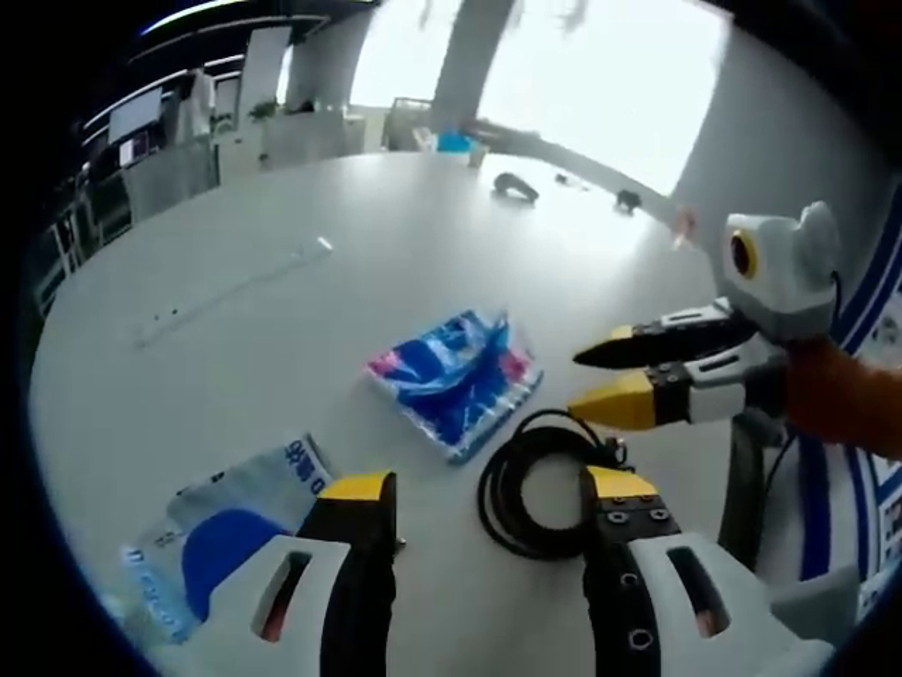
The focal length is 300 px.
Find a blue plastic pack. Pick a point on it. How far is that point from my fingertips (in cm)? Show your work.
Where the fingertips would meet: pixel (472, 463), depth ~ 12.4 cm
Blue plastic pack: pixel (458, 380), depth ~ 23.0 cm
Ahead = object depth - fingertip depth = 23.0 - 12.4 = 10.6 cm
Right of the fingertips ~ -1.3 cm
Down from the fingertips ~ -2.5 cm
Distance = sqrt(ahead**2 + right**2 + down**2) = sqrt(10.6**2 + (-1.3)**2 + (-2.5)**2) = 11.0 cm
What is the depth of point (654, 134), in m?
1.40
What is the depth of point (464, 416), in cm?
23.0
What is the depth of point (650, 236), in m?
0.90
